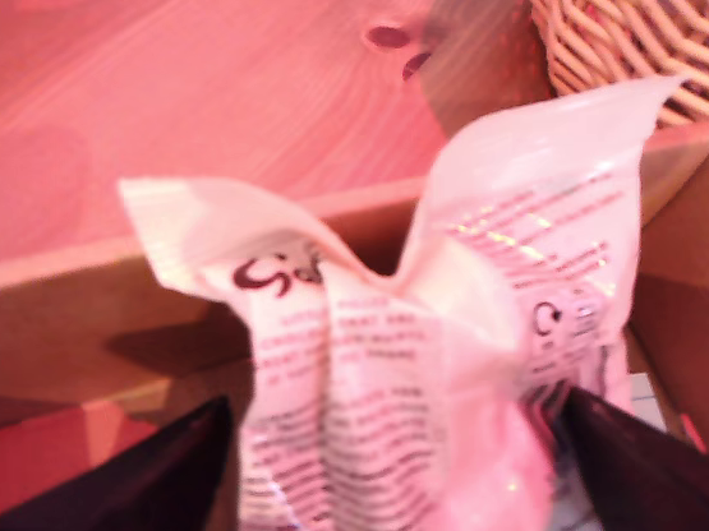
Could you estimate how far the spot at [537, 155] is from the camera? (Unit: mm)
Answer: 100
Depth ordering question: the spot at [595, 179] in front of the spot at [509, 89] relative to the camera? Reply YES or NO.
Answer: YES
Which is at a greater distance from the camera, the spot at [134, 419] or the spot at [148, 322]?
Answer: spot at [134, 419]
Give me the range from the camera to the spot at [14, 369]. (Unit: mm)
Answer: 124
